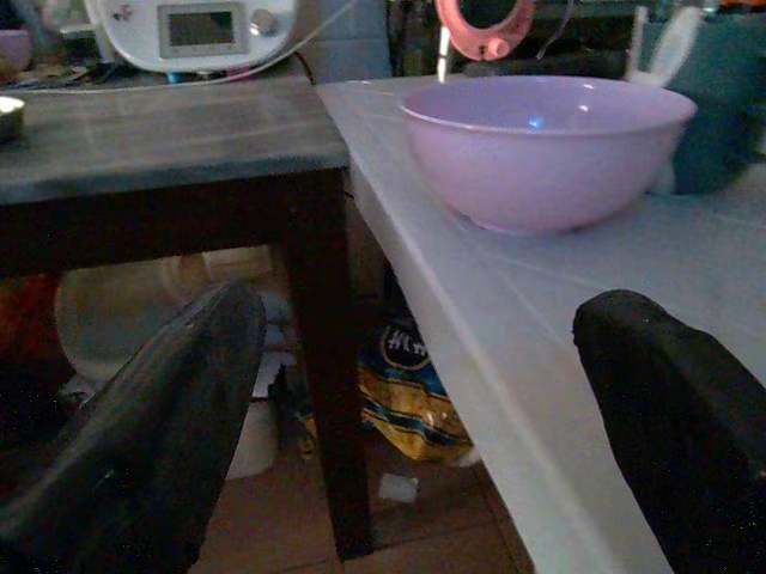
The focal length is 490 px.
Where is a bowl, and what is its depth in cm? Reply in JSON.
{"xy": [530, 154], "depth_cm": 19.4}
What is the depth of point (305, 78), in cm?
66.1
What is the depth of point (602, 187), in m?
0.203
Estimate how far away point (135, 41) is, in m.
0.663
